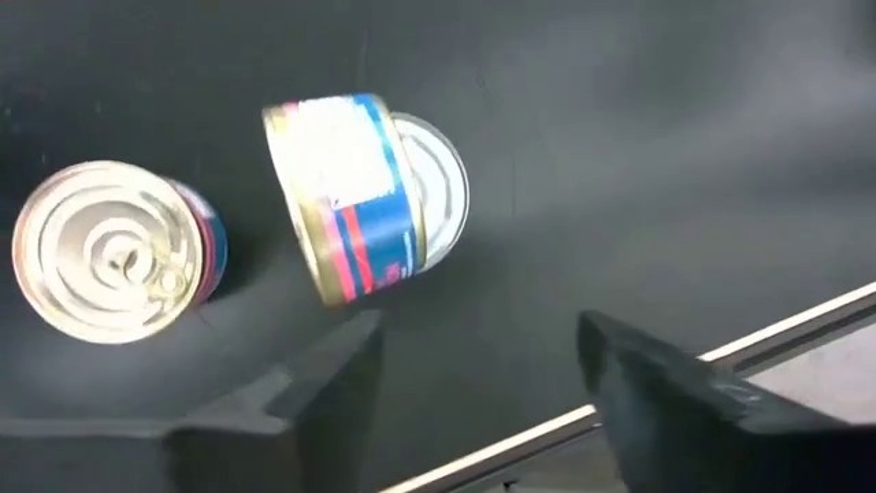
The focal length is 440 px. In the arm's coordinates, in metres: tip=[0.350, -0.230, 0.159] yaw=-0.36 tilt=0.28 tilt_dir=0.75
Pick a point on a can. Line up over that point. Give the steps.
Can: at (114, 247)
Going straight down, the gripper lands at: (424, 255)
Gap right in the picture ≈ -0.156 m
Gap up in the picture ≈ 0.011 m
Picture right, in the arm's axes = (cos(yaw), sin(yaw)) = (cos(-0.36), sin(-0.36)) = (0.936, -0.352)
Picture up, in the arm's axes = (-sin(yaw), cos(yaw)) = (0.352, 0.936)
Move = gap right × picture right + gap up × picture up = -0.156 × (0.936, -0.352) + 0.011 × (0.352, 0.936) = (-0.142, 0.065) m
New position = tip + move = (0.350, -0.230) + (-0.142, 0.065) = (0.208, -0.165) m
Length of the move = √((-0.142)² + 0.065²) = 0.156 m
Lined up before the move (within 0.02 m)? 0.156 ≥ 0.02, so no
